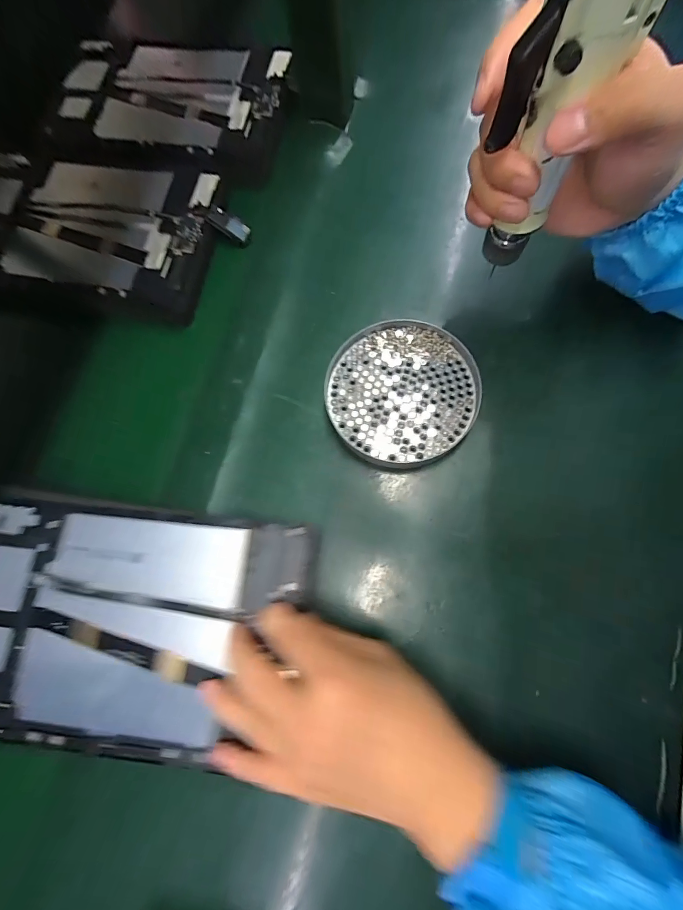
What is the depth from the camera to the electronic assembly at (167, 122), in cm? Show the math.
Opposite edges: (62, 86), (285, 120)
True size across the line of sight ≈ 22.0 cm
Size in pixels = √((285 − 62)² + (120 − 86)²) = 226 px
Focal length ≈ 380 px
Distance = focal length × true size / size in pixels = 380 × 22.0 / 226 = 37.0 cm
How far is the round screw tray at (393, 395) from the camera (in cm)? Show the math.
Opposite edges: (323, 393), (482, 393)
True size across the line of sight ≈ 12.4 cm
Size in pixels = 482 − 323 = 159 px
Distance = focal length × true size / size in pixels = 380 × 12.4 / 159 = 29.6 cm
